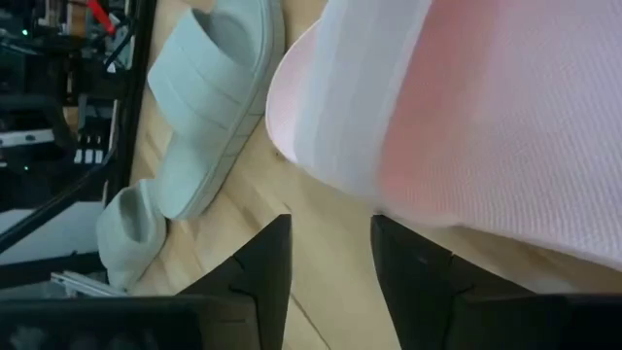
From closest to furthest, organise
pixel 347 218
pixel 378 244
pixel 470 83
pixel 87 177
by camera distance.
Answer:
pixel 378 244 < pixel 470 83 < pixel 347 218 < pixel 87 177

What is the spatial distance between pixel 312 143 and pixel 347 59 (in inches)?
1.54

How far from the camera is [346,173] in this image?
122 mm

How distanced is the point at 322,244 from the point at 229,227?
125 millimetres

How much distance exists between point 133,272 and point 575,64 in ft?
1.801

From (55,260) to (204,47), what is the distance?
1.936 feet

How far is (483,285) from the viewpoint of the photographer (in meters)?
0.062

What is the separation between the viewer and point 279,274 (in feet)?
0.244

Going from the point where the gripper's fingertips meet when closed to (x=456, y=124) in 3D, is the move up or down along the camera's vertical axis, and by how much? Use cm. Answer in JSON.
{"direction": "up", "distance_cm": 3.7}

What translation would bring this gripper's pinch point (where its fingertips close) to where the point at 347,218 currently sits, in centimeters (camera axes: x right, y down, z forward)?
(1.3, 0.9, 8.5)

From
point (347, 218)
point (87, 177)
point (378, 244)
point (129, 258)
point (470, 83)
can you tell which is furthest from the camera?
point (87, 177)

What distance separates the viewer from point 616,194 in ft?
0.318

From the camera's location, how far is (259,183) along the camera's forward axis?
26.6cm

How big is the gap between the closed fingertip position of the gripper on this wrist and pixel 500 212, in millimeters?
57

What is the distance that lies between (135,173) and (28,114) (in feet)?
1.019

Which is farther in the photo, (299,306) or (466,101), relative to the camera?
(299,306)

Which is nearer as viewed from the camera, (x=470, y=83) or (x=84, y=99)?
(x=470, y=83)

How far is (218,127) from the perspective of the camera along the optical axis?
244 millimetres

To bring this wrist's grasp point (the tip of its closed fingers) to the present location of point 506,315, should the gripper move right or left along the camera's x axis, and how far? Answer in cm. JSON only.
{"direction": "right", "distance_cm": 1.8}

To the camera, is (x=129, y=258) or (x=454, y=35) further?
(x=129, y=258)

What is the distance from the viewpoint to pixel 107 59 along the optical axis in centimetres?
47.6

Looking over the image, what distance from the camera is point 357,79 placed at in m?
0.110

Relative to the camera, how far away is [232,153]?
276mm

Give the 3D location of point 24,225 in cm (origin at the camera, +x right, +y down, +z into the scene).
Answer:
(-46.9, 8.6, 51.5)

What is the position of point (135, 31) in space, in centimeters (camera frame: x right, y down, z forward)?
(-26.1, -21.1, 46.9)

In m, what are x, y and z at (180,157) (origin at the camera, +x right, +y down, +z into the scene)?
(-0.130, -0.015, 0.318)

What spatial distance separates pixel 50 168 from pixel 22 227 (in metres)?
0.364
